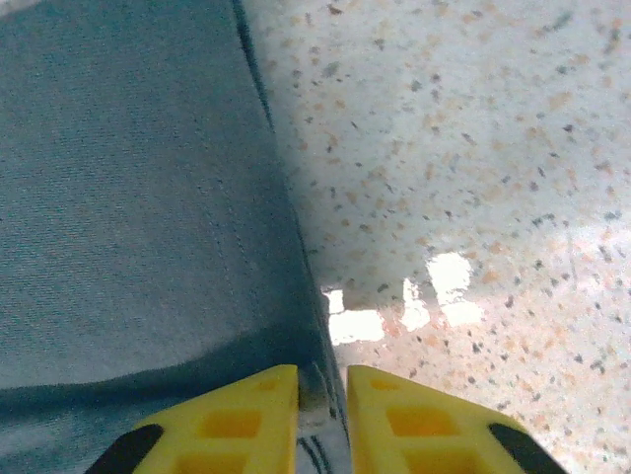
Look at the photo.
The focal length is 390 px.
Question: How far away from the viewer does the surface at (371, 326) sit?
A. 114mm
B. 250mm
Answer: A. 114mm

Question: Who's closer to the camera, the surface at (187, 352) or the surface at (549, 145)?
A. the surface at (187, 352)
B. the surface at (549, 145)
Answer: B. the surface at (549, 145)

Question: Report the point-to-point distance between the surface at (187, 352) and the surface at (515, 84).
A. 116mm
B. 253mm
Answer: A. 116mm

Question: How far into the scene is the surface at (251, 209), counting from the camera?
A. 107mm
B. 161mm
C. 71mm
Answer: A. 107mm

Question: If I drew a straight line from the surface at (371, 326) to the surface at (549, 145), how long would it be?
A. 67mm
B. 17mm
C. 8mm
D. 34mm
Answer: A. 67mm

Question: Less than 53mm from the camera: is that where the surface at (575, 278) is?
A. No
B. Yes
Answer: A. No

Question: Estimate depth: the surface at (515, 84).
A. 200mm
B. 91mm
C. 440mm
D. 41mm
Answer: B. 91mm

